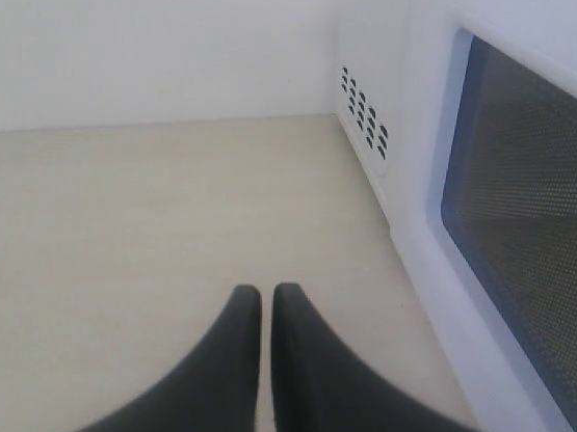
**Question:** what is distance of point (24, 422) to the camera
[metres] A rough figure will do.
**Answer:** 0.31 m.

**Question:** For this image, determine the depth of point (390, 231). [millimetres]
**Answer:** 439 mm.

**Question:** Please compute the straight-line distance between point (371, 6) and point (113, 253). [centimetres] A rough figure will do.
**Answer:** 31 cm.

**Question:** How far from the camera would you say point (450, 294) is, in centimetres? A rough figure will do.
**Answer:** 33 cm.

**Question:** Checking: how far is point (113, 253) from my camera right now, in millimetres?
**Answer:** 436 mm.

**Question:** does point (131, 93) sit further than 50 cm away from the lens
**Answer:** Yes.

